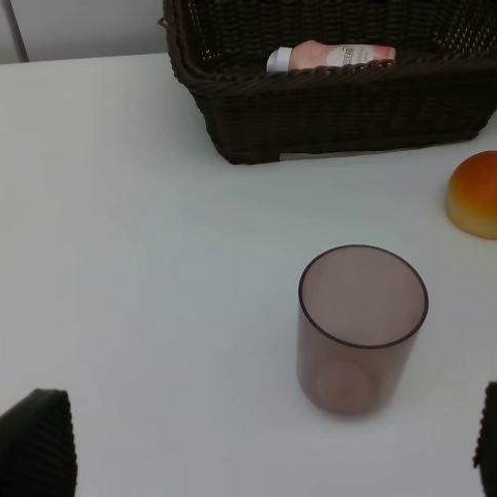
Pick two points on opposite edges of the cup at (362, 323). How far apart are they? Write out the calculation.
Actual size: about 10.3 cm
Edge pixels: (361, 415), (364, 246)
Size in pixels = sqrt((364 - 361)^2 + (415 - 246)^2) = 169 px
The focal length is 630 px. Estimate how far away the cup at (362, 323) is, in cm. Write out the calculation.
Distance = focal length * actual size / size in pixels = 630 * 10.3 / 169 = 38.4 cm
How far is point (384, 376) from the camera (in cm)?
34.6
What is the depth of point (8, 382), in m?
0.407
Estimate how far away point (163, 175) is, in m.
0.531
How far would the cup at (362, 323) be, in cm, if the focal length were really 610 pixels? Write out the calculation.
Distance = focal length * actual size / size in pixels = 610 * 10.3 / 169 = 37.2 cm
